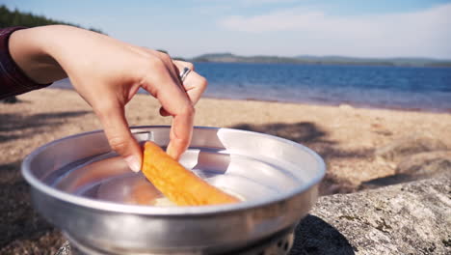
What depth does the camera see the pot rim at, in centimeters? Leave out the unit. 26.3
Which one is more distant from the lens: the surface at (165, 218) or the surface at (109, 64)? surface at (109, 64)
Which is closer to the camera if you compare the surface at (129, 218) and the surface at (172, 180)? surface at (129, 218)
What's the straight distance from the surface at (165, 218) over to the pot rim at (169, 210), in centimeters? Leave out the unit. 0.8
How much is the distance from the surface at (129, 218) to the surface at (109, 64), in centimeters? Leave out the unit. 14.5
